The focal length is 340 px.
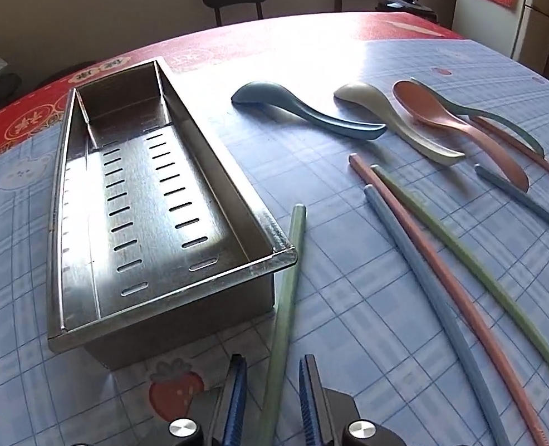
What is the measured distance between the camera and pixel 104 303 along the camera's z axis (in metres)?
0.15

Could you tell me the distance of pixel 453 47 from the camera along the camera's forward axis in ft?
1.63

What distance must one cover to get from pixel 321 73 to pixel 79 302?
0.33 metres

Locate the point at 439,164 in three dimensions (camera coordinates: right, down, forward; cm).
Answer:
(12.1, -4.7, 23.1)

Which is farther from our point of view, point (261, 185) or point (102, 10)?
point (102, 10)

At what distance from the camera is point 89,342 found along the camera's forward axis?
100mm

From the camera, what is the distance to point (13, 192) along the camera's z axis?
0.755ft

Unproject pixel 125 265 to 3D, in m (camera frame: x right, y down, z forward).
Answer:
(-0.080, 0.021, 0.171)

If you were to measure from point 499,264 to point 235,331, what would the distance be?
151 mm

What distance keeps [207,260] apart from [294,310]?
52 mm

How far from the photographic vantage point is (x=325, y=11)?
137.6 centimetres

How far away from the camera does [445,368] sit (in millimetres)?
127

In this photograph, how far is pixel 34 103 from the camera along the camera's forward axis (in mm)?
380

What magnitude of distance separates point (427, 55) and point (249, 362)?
500mm

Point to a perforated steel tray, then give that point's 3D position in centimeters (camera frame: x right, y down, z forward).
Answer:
(140,206), at (-8.3, -1.2, 20.3)

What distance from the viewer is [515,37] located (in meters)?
1.26

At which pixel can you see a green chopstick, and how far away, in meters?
(282, 317), 0.147 meters

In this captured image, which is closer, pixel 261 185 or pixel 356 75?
pixel 261 185

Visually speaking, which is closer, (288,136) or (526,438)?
(526,438)
